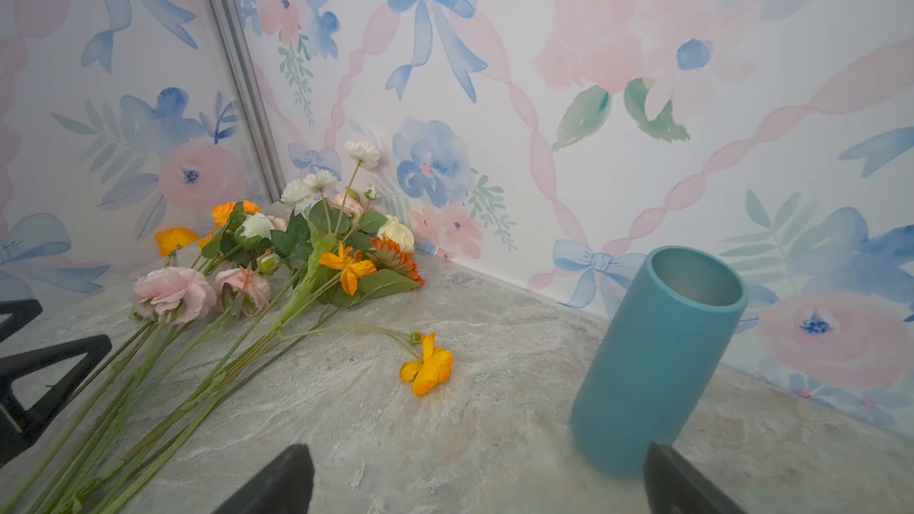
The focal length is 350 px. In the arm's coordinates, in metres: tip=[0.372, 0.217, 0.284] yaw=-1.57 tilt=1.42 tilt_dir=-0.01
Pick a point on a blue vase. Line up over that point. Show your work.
Blue vase: pixel (665, 342)
Spot straight below the gripper: below the image
Error right in the image ≈ 0.147 m
Error up in the image ≈ 0.133 m
Image right, in the arm's axes = (cos(yaw), sin(yaw)) = (cos(-1.57), sin(-1.57)) = (0.001, -1.000)
Image up, in the arm's axes = (-sin(yaw), cos(yaw)) = (1.000, 0.001)
Move = error right × image right + error up × image up = 0.147 × (0.001, -1.000) + 0.133 × (1.000, 0.001) = (0.133, -0.147) m
Target = tip + move = (0.372, 0.217) + (0.133, -0.147) = (0.505, 0.070) m
Length of the move = √(0.133² + (-0.147)²) = 0.198 m
Lined up to begin with (within 0.02 m)? 0.198 ≥ 0.02, so no
